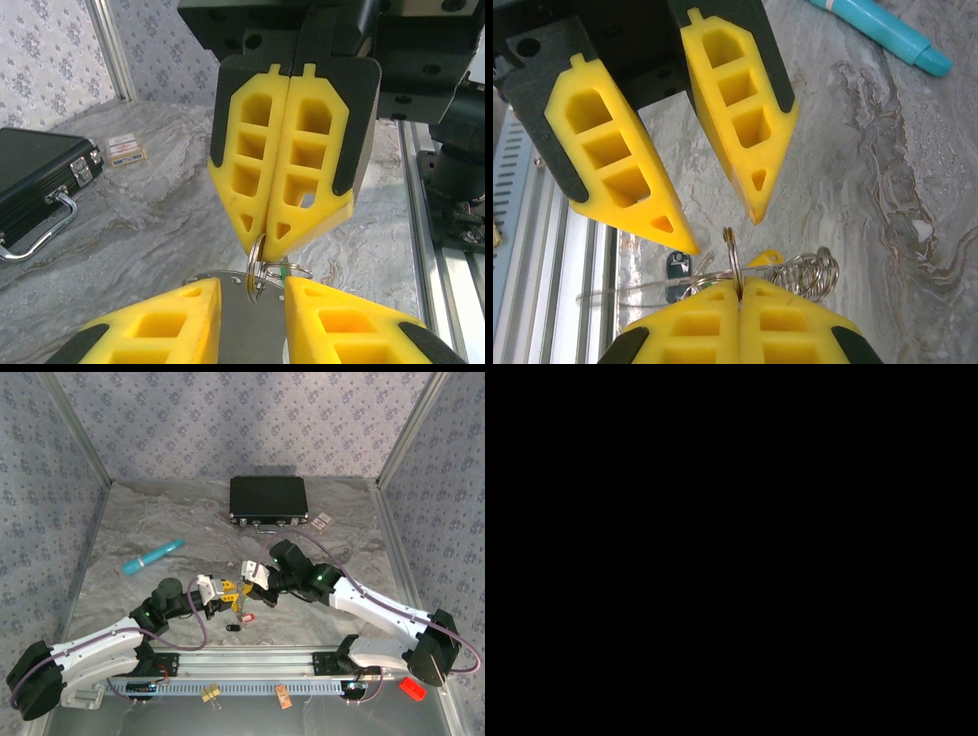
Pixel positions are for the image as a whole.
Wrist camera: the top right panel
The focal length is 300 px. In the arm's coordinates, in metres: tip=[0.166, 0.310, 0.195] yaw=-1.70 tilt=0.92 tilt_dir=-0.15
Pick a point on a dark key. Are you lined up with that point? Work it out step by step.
Dark key: pixel (677, 265)
Where the gripper would land, going straight down: (736, 321)
Offset right in the image ~ -0.053 m
Offset up in the image ~ 0.047 m
Image right, in the arm's axes = (cos(yaw), sin(yaw)) = (cos(-1.70), sin(-1.70)) = (-0.129, -0.992)
Image up, in the arm's axes = (-sin(yaw), cos(yaw)) = (0.992, -0.129)
Move = offset right * image right + offset up * image up = -0.053 * (-0.129, -0.992) + 0.047 * (0.992, -0.129) = (0.053, 0.047) m
Goal = tip + move = (0.166, 0.310) + (0.053, 0.047) = (0.219, 0.357) m
Length of the move = sqrt(0.053**2 + 0.047**2) = 0.071 m
Lined up (within 0.02 m)? 0.071 >= 0.02, so no
